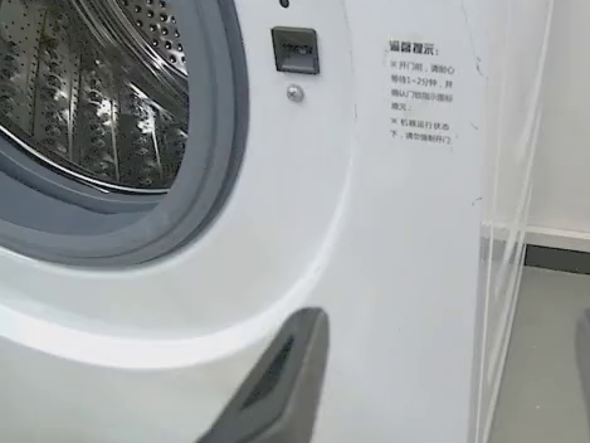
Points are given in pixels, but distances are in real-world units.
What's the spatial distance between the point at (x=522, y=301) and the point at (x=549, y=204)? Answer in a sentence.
The direct distance between the point at (x=522, y=301) and the point at (x=549, y=204) works out to 147 mm.

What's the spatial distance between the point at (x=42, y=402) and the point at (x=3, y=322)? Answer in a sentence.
The direct distance between the point at (x=42, y=402) and the point at (x=3, y=322) works out to 88 mm.

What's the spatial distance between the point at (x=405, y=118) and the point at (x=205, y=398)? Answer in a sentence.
The direct distance between the point at (x=405, y=118) and the point at (x=205, y=398) works out to 300 mm.

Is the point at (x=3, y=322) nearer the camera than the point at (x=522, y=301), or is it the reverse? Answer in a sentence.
Of the two, the point at (x=3, y=322) and the point at (x=522, y=301), the one nearest the camera is the point at (x=3, y=322).

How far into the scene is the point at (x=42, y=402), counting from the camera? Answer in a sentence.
The estimated depth of the point at (x=42, y=402) from the camera is 603 mm.

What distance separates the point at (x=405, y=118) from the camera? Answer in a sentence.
In this image, the depth of the point at (x=405, y=118) is roughly 298 mm.

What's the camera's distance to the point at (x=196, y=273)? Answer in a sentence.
The point at (x=196, y=273) sits 454 mm from the camera.

